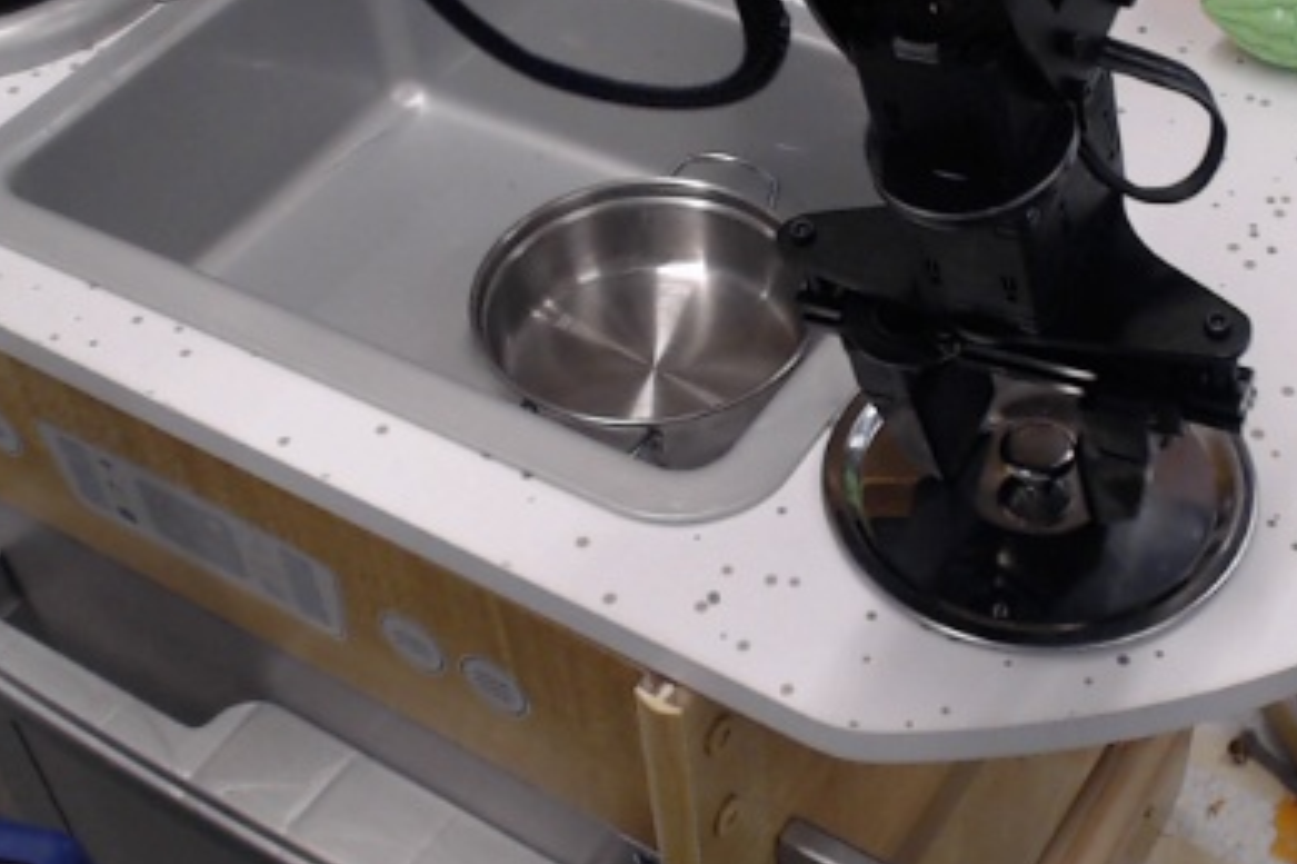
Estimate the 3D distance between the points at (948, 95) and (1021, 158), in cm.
2.1
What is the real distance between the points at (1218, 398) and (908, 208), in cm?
8.1
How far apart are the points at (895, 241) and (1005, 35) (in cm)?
8.8
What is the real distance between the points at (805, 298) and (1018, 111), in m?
0.099
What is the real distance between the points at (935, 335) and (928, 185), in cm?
6.7
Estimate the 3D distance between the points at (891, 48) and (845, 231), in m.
0.085
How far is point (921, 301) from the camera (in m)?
0.414
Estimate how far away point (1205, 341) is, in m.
0.395
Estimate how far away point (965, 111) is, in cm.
35.6
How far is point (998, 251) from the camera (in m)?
0.386
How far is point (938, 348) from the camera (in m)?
0.438
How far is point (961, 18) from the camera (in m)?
0.348
